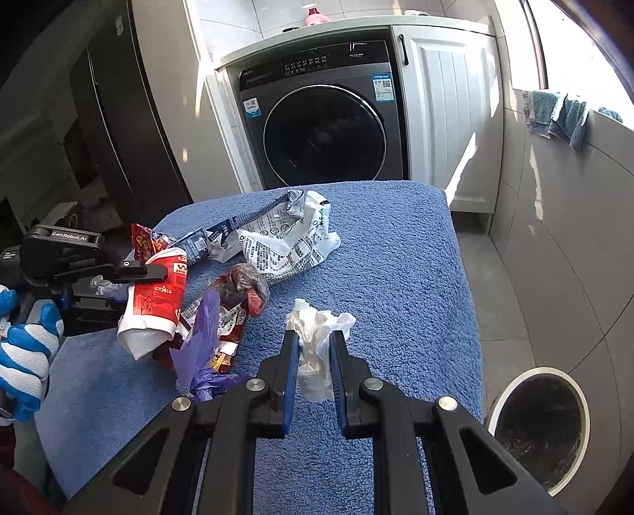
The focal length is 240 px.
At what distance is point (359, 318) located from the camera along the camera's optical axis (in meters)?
0.199

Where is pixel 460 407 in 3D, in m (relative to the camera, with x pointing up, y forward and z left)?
(-0.043, 0.060, -0.048)

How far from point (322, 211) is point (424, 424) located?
0.215 metres

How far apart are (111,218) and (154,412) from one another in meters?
2.931

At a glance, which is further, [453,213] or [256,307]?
[453,213]

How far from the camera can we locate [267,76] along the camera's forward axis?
67.9cm

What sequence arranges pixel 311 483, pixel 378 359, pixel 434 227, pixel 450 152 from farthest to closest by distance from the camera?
pixel 450 152, pixel 434 227, pixel 378 359, pixel 311 483

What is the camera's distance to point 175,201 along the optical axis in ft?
3.925

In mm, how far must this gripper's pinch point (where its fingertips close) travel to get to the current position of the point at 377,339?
71

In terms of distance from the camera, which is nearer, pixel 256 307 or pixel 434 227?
pixel 256 307

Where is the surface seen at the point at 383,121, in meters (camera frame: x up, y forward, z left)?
(0.551, 0.715, -0.252)

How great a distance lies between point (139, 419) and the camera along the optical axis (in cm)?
15.5

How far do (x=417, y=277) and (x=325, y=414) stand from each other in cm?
14.7

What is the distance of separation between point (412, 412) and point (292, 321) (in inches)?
3.49

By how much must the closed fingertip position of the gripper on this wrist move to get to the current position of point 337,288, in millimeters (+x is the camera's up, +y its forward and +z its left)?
(24, 100, -22)

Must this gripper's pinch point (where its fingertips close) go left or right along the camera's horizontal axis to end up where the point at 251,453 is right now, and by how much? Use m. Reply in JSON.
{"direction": "left", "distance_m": 0.018}

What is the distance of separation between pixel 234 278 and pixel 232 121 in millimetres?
961

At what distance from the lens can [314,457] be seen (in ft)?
0.404

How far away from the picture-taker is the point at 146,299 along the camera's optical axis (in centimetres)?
16.5

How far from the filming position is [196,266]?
31.5cm

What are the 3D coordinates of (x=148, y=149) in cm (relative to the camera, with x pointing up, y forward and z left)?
(69.3, 97.9, 90.0)

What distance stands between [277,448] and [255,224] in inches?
9.25

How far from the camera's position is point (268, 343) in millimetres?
199

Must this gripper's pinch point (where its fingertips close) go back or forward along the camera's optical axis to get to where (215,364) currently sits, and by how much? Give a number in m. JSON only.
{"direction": "forward", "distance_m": 0.026}

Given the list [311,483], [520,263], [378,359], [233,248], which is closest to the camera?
[311,483]

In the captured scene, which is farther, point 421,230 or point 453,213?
point 453,213

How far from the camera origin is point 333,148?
829mm
